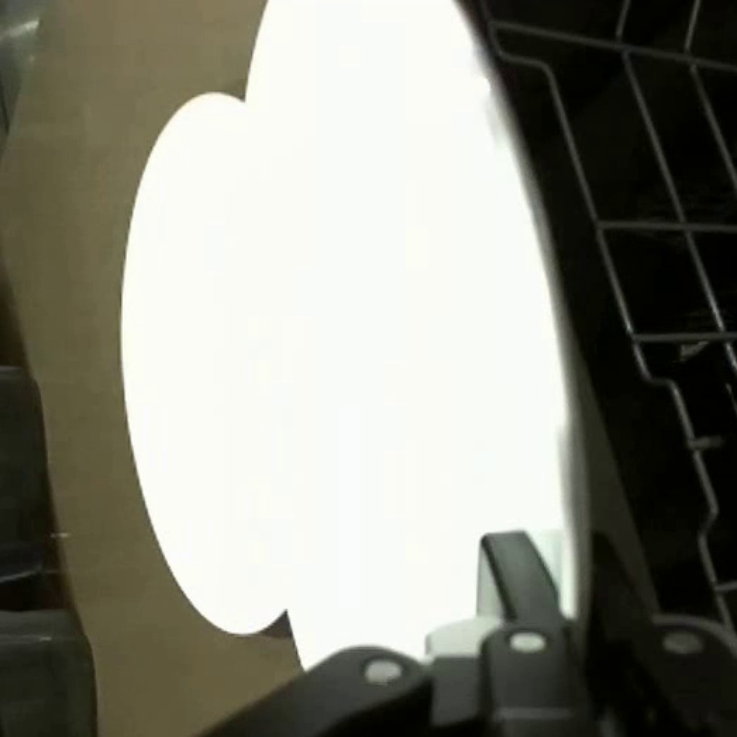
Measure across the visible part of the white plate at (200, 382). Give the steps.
Real size ≈ 19.6 cm
Edge pixels: (168, 123), (241, 633)
Size in the image = √((241 − 168)² + (633 − 123)²) = 515 px
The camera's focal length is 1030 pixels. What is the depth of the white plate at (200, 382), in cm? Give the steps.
Depth = focal length × real size / size in the image = 1030 × 19.6 / 515 = 39.2 cm
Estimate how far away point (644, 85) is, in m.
0.519
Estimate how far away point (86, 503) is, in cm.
63.3
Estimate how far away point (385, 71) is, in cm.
19.3
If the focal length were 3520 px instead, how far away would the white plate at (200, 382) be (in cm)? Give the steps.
Depth = focal length × real size / size in the image = 3520 × 19.6 / 515 = 134.0 cm
